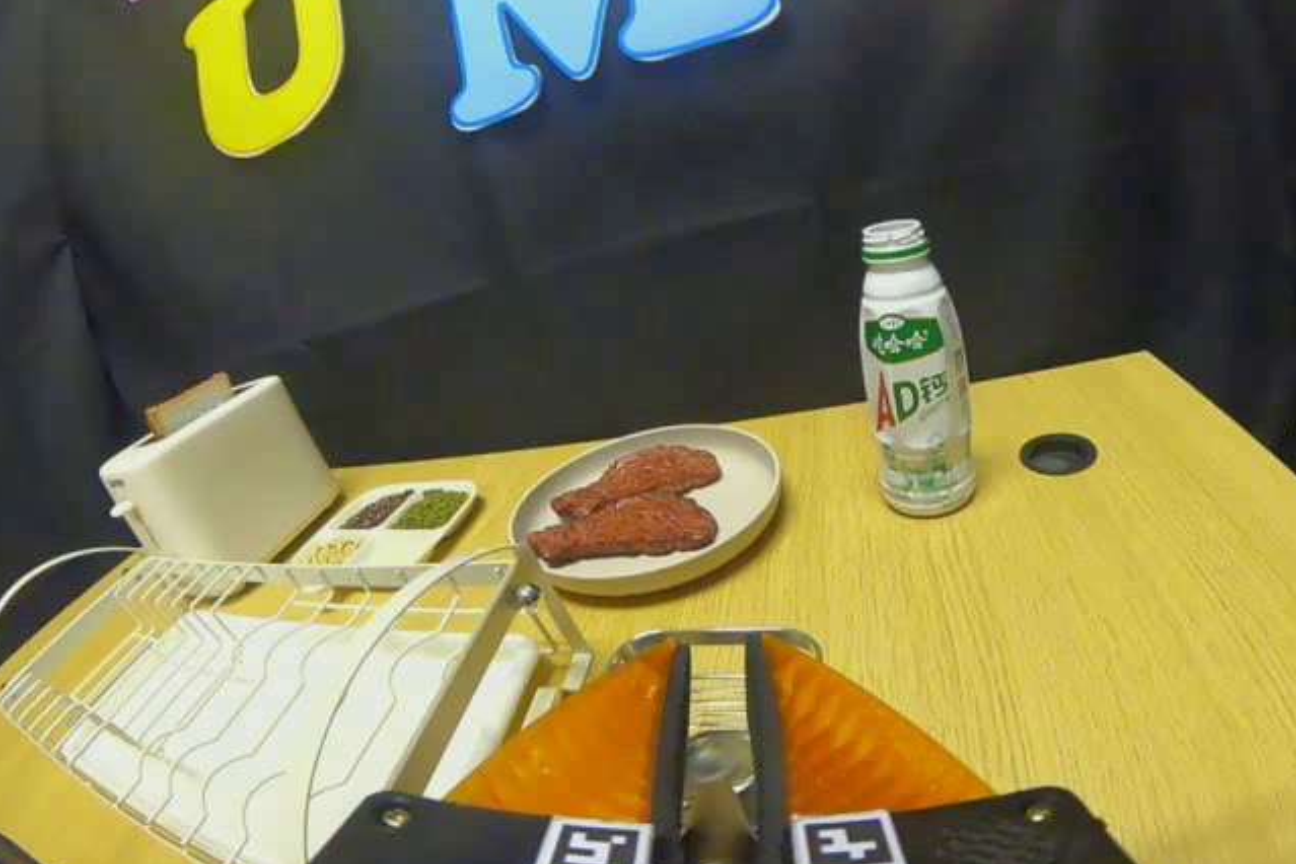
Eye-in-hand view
Q1. Given the pale wood-grain table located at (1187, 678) and the white toaster, return the one farther from the camera.
A. the white toaster B. the pale wood-grain table
A1. A.

Q2. Compute the norm of the vector from the white toaster located at (218, 491) to the pale wood-grain table.
A. 16.3 in B. 27.0 in
A2. B.

Q3. For a two-finger grasp, how wide is the white plastic drink bottle?
A. 2.3 in B. 6.9 in C. 4.0 in D. 1.3 in
A3. A.

Q4. How far from the camera would you say the white plastic drink bottle is?
A. 4.7 in B. 8.0 in C. 13.5 in D. 2.8 in
A4. C.

